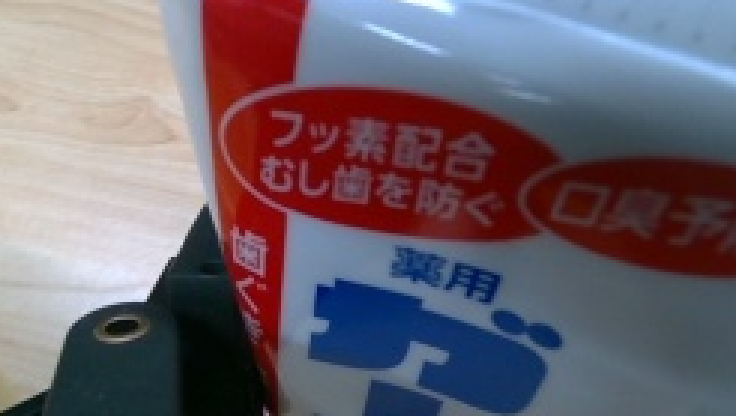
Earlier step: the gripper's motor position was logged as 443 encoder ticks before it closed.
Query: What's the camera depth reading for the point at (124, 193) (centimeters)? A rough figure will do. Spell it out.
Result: twenty-three centimetres
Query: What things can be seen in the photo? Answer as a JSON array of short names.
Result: ["white tube with red and blue Japanese print", "black gripper part", "light wood-grain surface"]
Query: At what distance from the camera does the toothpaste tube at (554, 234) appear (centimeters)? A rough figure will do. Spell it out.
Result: five centimetres
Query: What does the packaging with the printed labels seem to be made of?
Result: Smooth, shiny plastic
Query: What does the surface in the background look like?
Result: It is a light brown surface with a wood-grain look.
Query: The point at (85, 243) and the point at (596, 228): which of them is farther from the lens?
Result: the point at (85, 243)
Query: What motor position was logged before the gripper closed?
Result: The logged motor position was 443 encoder ticks.
